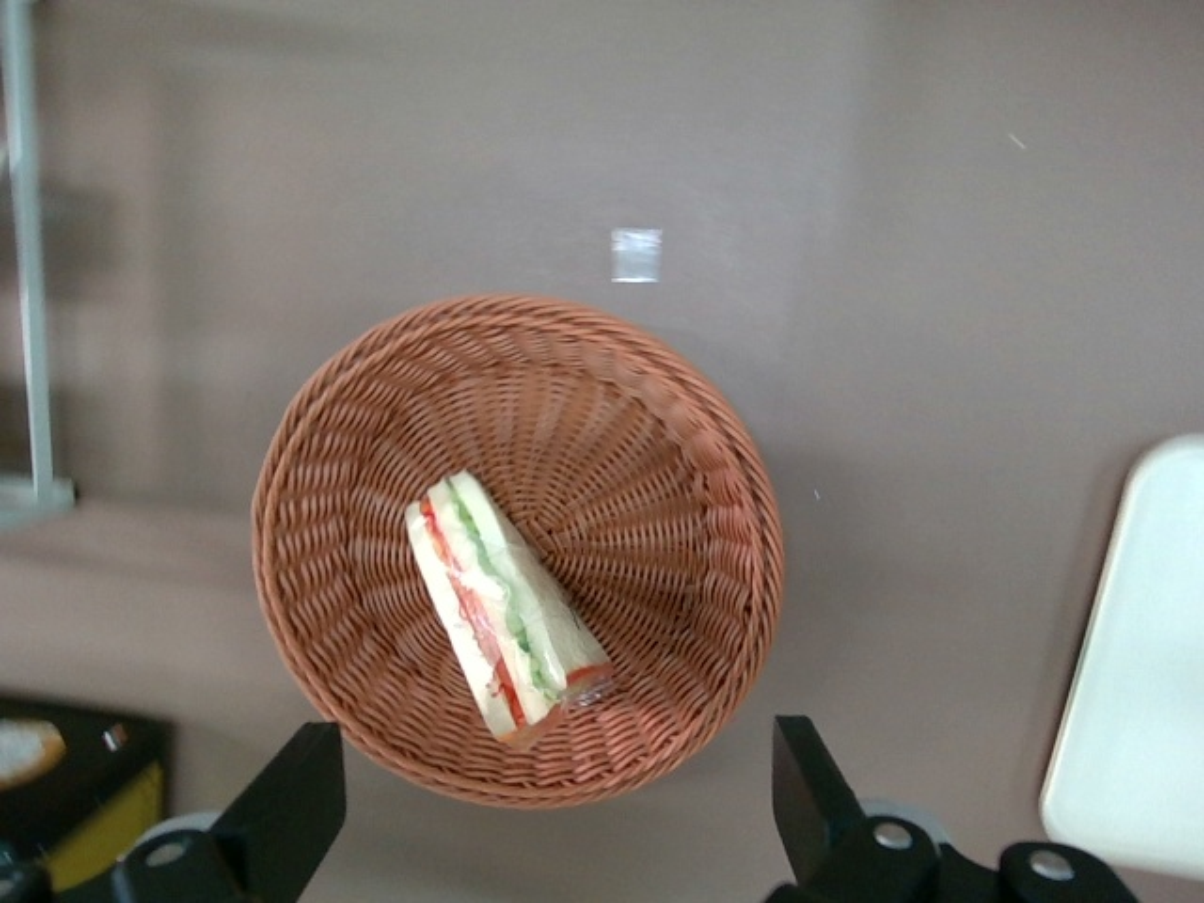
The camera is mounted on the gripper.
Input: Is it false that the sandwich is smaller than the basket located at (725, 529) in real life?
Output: No
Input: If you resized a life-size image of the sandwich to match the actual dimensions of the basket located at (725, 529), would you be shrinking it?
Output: No
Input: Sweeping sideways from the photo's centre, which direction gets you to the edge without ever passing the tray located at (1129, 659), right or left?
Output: Left
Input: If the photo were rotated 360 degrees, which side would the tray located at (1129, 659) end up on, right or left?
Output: Right
